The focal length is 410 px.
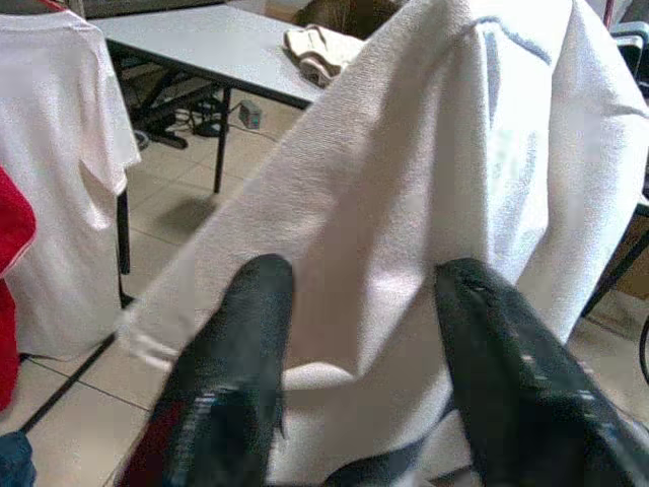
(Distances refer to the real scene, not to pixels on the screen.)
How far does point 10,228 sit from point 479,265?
697 millimetres

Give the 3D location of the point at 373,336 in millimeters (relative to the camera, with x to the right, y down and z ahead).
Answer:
(12, 24, 106)

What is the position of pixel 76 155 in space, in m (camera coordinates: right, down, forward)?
(-0.460, -0.162, 0.750)

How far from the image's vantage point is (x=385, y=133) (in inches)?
3.74

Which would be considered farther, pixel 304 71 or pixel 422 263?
pixel 304 71

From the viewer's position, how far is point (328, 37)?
3.307ft

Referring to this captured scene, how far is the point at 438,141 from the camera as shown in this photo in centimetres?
9.2

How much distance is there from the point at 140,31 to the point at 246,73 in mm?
283

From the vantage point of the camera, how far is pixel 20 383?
940 millimetres

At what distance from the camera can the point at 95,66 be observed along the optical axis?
68.3 centimetres

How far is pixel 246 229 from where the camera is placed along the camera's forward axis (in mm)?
107

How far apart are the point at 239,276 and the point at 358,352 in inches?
1.55

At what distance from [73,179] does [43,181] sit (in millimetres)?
49

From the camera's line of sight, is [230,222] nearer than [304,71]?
Yes

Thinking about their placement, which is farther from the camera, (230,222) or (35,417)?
(35,417)

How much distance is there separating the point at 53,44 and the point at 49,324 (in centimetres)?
62.5

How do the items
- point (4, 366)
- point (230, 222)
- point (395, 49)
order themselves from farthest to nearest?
point (4, 366)
point (230, 222)
point (395, 49)

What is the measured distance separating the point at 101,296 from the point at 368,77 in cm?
105.2

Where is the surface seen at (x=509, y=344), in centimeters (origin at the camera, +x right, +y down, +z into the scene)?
(2.8, 1.5, 6.3)

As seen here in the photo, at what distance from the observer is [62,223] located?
820 mm

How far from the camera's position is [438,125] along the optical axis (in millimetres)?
91

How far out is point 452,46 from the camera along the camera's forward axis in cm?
8.5

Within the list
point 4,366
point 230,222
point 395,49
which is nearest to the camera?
point 395,49
